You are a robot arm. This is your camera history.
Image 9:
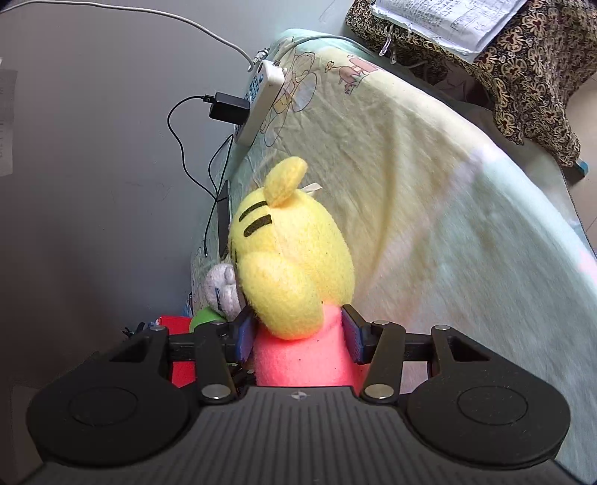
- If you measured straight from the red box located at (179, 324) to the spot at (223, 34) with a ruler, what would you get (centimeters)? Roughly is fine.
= 58
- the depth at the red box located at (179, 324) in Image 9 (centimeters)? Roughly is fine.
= 42
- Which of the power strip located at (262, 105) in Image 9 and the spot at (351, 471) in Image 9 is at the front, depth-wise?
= spot at (351, 471) in Image 9
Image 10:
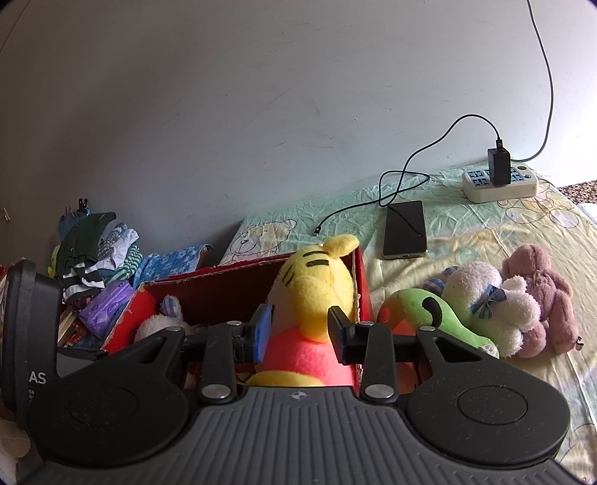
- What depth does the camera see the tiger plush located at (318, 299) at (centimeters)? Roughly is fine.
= 16
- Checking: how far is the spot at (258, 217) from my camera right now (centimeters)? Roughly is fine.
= 69
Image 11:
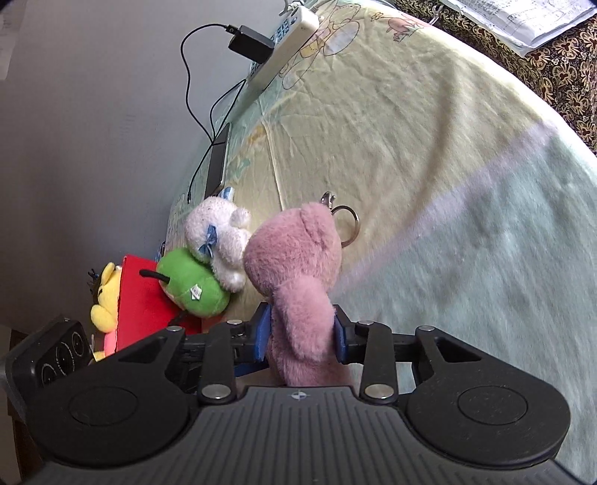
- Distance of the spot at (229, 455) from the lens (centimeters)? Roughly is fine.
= 4
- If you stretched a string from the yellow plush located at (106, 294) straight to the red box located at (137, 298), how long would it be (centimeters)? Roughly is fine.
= 5
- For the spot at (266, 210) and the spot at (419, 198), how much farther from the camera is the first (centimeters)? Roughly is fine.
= 15
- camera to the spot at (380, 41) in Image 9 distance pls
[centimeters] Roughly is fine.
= 43
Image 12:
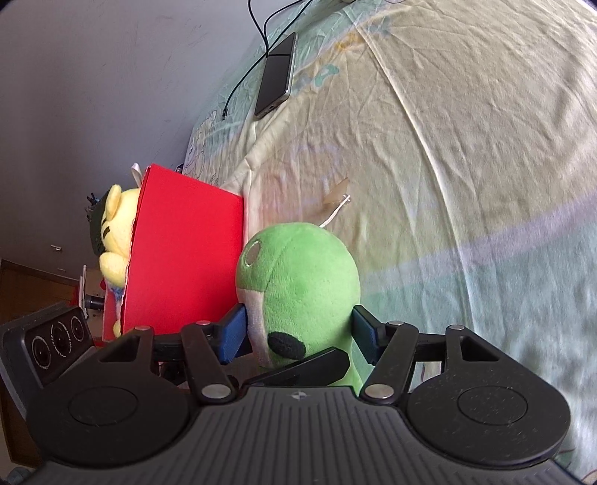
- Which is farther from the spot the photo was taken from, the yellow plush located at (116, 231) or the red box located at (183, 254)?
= red box
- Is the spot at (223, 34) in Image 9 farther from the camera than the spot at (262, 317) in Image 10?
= yes
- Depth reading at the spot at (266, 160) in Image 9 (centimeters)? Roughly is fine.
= 41
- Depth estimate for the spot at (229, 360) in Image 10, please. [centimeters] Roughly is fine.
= 7
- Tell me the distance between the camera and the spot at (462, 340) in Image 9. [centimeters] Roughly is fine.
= 7
